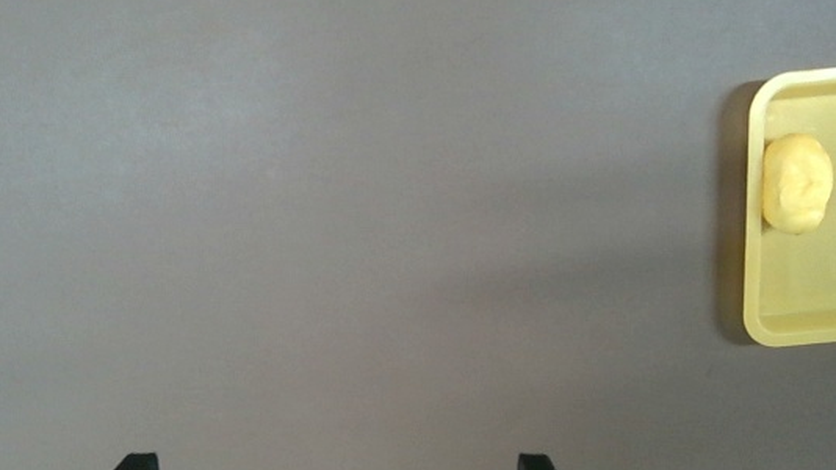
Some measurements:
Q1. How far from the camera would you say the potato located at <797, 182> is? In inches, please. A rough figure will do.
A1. 21 inches

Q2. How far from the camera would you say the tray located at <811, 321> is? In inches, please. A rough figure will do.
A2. 24 inches

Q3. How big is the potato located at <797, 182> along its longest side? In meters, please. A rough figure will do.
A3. 0.09 meters

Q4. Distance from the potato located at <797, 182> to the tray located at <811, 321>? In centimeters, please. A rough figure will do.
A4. 16 centimeters

